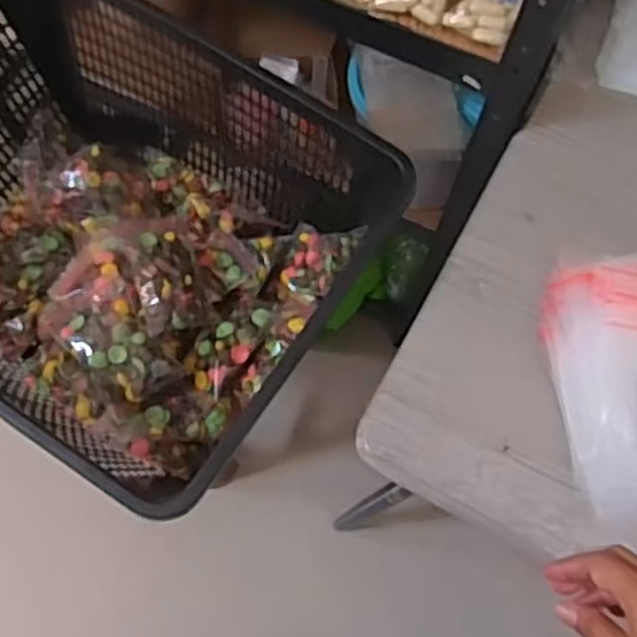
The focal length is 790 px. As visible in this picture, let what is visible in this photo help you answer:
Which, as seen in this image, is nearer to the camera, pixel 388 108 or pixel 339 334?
pixel 388 108

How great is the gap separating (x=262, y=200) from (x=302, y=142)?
16.6 cm

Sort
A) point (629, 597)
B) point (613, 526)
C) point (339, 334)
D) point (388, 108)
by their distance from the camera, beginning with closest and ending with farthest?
point (629, 597) → point (613, 526) → point (388, 108) → point (339, 334)

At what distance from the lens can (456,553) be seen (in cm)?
136.7

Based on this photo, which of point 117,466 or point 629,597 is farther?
point 117,466

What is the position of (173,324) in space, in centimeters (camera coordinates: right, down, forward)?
(-15.8, 0.6, 85.3)

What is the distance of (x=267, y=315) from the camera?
89.3 cm

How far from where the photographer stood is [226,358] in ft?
2.875

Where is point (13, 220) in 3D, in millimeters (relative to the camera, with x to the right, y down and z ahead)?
(-414, -132, 1038)

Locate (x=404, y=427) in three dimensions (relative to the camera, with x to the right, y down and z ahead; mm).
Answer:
(75, 96, 715)

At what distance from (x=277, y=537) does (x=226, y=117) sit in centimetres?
82.6

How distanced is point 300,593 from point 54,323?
819mm

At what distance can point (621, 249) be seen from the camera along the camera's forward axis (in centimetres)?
79.8

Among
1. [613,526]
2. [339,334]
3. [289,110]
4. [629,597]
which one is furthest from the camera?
[339,334]

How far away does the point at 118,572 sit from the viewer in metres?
1.742

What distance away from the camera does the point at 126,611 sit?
1733 mm

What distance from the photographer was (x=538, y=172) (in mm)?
822

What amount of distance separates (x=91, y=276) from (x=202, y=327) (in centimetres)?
13.8

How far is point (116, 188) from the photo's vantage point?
992 millimetres

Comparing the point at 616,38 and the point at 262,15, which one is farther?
the point at 262,15

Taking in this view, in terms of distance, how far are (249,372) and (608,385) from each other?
0.369m

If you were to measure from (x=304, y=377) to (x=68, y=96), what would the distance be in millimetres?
627

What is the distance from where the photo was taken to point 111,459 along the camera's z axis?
0.843 meters
